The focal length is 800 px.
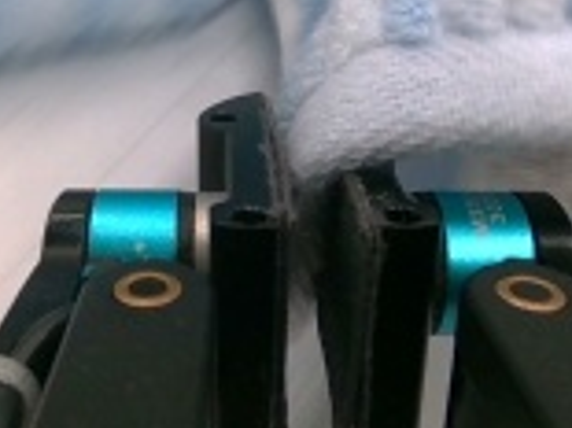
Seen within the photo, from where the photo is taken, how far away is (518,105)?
9.5 centimetres

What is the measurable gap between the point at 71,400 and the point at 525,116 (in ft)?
0.204

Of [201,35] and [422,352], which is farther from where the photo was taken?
[201,35]

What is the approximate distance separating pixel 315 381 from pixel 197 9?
0.245 feet

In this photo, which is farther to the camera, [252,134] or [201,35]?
[201,35]

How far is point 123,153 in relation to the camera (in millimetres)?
141

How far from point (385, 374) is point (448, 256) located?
0.54 inches

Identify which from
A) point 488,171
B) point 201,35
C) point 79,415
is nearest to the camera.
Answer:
point 79,415

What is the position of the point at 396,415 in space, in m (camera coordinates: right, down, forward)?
(0.011, 0.021, 0.088)

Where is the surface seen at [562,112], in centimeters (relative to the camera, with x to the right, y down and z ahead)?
(3.2, -1.2, 9.6)

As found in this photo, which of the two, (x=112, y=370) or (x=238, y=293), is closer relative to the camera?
(x=112, y=370)

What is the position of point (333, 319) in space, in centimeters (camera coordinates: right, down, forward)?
(0.5, 1.2, 9.3)

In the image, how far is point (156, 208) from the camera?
8.5cm

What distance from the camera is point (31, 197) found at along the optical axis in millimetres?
136

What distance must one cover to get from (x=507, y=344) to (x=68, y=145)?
9.6 cm

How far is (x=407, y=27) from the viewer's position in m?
0.099

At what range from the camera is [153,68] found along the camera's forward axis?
0.147 m

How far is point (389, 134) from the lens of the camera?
0.096 metres

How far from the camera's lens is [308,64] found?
10.9cm

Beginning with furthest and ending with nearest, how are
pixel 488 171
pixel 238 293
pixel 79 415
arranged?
pixel 488 171 → pixel 238 293 → pixel 79 415

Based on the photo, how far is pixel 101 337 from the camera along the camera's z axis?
6.5cm

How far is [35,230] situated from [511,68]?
81 millimetres
